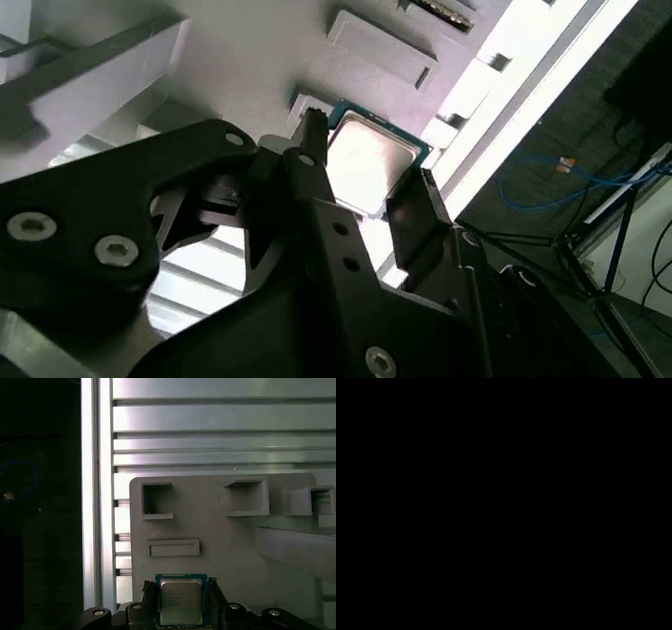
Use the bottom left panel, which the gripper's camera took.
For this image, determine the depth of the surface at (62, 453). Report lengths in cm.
I'd say 110.8 cm.
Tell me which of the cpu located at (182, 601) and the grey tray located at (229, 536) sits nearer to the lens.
Should be the cpu.
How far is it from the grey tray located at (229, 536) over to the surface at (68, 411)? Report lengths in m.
1.170 m
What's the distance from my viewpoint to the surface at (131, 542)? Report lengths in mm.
About 243 mm from the camera.
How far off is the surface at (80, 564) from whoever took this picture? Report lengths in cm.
Approximately 108.6 cm.
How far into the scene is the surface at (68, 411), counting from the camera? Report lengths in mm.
Around 1116 mm.
